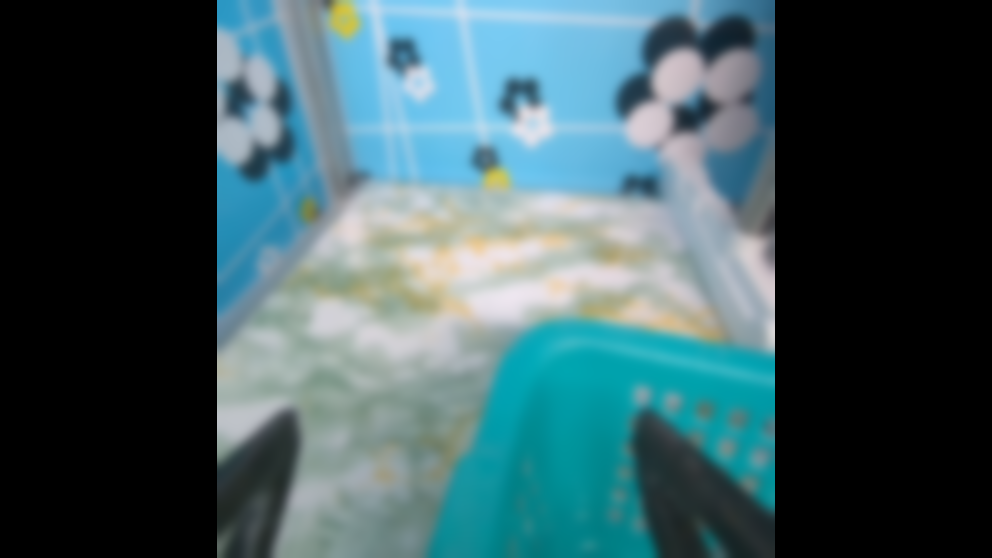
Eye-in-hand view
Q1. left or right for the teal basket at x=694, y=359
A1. right

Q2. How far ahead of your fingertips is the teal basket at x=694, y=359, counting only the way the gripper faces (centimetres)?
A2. 2.8

